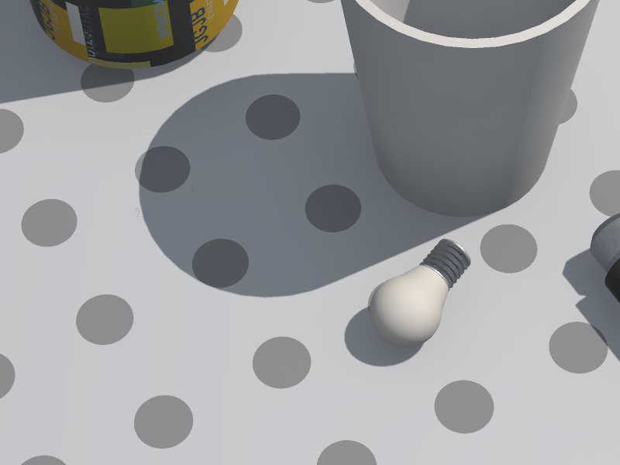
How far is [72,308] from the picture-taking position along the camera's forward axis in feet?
2.148

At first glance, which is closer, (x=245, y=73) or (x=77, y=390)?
(x=77, y=390)

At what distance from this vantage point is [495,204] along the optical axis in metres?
0.662

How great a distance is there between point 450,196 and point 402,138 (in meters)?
0.031

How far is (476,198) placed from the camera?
655mm

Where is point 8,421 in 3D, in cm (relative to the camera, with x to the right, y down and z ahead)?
(-8.8, 5.6, 63.6)

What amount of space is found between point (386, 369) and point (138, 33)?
0.133 m

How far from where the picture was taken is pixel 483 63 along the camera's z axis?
0.579m

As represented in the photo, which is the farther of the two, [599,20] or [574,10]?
[599,20]

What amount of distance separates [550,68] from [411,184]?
0.253ft

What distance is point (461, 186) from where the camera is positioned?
0.647m

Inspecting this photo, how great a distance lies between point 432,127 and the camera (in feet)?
2.021

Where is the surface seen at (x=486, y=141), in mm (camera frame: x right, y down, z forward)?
(51, -26, 621)

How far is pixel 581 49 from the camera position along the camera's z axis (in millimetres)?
610

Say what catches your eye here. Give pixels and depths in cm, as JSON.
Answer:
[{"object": "bulb", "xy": [418, 297], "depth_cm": 62.9}]

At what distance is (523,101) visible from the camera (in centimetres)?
60.5

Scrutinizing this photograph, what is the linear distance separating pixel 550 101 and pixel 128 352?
146mm

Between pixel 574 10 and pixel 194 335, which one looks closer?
pixel 574 10
